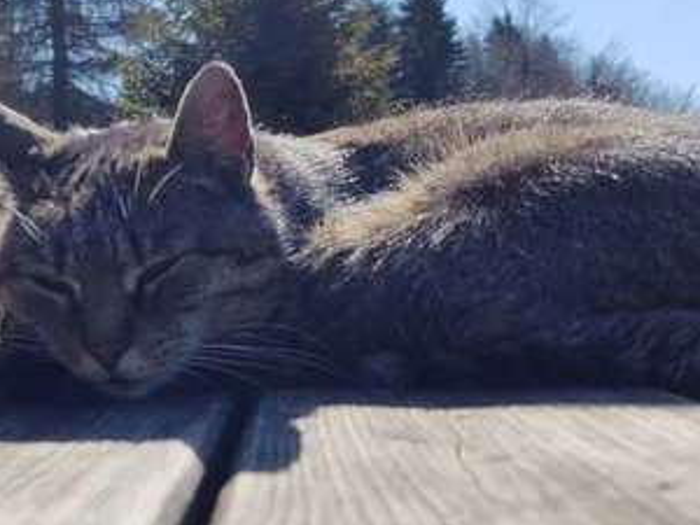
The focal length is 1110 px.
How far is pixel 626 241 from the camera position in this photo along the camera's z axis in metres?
2.96

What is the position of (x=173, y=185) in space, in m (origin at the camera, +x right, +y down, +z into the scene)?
(-0.52, -0.23, 3.23)

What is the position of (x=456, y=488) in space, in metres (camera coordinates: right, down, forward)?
(0.13, 0.28, 1.40)

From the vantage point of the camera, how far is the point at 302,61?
1561 centimetres

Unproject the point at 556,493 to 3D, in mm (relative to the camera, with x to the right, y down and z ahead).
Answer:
(241, 271, 1349)

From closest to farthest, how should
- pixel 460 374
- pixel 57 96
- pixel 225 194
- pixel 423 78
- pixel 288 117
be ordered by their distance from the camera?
pixel 460 374, pixel 225 194, pixel 288 117, pixel 57 96, pixel 423 78

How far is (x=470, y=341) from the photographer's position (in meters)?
2.85

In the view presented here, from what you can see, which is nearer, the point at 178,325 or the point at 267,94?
the point at 178,325

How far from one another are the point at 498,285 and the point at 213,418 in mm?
976

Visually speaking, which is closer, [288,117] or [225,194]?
[225,194]

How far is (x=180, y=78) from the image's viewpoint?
15.3m

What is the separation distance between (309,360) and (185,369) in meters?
0.33

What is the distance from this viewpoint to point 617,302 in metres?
2.92

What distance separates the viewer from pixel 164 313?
2.96 m

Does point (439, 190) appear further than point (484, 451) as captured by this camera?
Yes

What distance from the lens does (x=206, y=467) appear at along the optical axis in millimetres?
1638

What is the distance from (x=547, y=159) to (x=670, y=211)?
36cm

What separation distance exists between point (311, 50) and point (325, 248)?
1276 cm

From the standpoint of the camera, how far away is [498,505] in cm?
130

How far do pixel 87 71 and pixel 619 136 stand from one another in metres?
25.6

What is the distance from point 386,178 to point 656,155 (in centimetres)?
126

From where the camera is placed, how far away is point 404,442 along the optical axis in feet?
5.86

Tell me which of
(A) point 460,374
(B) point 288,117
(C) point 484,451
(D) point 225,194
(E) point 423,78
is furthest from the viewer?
(E) point 423,78
